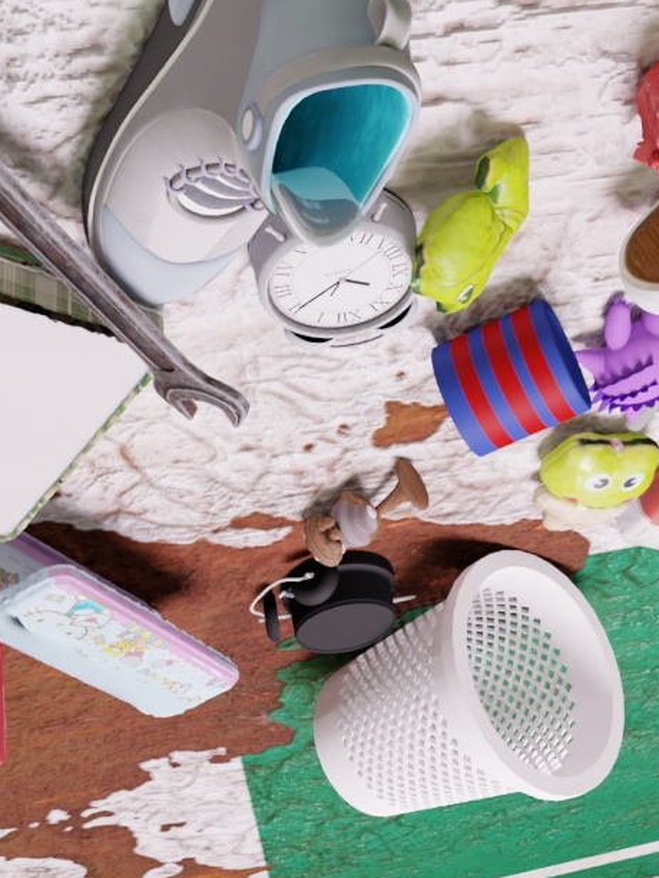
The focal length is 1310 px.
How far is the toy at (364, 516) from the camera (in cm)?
93.2
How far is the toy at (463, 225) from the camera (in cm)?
70.5
